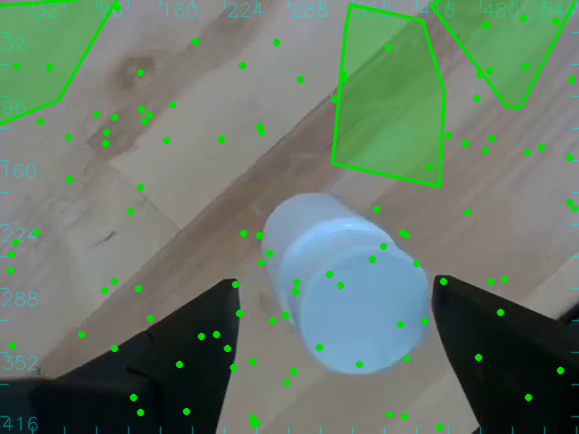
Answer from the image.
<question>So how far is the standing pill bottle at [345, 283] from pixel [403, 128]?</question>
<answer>Roughly 0.086 m</answer>
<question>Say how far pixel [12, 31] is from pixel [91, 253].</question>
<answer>Roughly 0.077 m</answer>
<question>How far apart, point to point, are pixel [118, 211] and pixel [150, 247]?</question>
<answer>Roughly 0.018 m</answer>
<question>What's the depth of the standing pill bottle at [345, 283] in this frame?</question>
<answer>Roughly 0.096 m</answer>
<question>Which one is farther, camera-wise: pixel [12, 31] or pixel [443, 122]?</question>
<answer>Pixel [443, 122]</answer>
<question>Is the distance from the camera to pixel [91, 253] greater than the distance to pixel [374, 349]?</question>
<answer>Yes</answer>
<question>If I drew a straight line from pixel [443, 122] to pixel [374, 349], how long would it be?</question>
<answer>Roughly 0.104 m</answer>
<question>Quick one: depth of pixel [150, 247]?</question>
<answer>Roughly 0.149 m</answer>
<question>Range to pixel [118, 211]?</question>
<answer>Roughly 0.145 m</answer>
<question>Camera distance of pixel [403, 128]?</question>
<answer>Roughly 0.157 m</answer>
